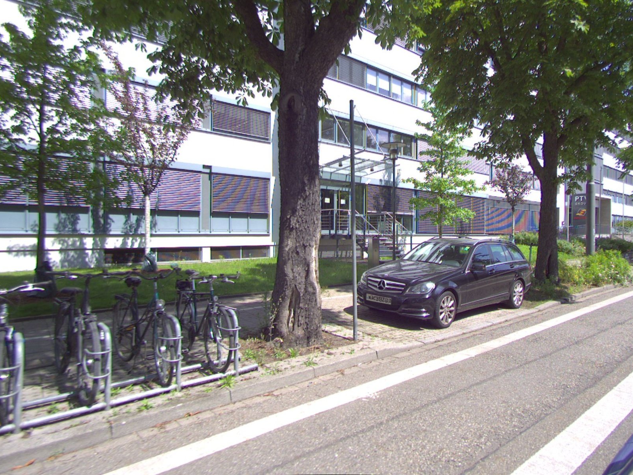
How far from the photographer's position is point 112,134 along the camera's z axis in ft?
39.1

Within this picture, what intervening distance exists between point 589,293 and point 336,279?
665 cm

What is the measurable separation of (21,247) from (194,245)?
5.70 metres

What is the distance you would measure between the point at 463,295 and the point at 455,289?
27 cm

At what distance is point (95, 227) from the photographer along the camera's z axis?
48.5ft

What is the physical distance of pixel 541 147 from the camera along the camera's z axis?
11.3 m

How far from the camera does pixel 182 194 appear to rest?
63.1 ft

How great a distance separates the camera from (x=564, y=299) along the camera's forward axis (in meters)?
8.85

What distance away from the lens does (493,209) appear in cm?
3181

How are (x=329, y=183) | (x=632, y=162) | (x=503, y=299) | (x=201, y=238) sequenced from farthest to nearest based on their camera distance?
1. (x=632, y=162)
2. (x=329, y=183)
3. (x=201, y=238)
4. (x=503, y=299)

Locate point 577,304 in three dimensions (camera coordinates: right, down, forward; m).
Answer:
(5.72, 1.40, 8.32)

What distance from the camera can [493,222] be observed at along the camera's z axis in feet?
104

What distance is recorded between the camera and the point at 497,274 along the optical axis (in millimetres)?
7320

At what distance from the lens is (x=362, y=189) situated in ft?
67.6

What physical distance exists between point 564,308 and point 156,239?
14.1 meters

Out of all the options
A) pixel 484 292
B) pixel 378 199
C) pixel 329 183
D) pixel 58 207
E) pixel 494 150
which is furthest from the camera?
pixel 378 199

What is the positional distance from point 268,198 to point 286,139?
14108 mm

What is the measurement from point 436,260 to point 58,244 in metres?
13.0

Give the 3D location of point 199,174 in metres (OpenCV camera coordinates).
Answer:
(-4.97, -2.58, 17.04)

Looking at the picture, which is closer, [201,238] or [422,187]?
[201,238]

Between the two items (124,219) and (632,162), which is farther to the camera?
(632,162)

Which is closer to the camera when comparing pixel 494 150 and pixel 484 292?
pixel 484 292

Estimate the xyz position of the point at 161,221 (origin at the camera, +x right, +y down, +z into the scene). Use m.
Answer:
(-6.22, -0.65, 16.17)
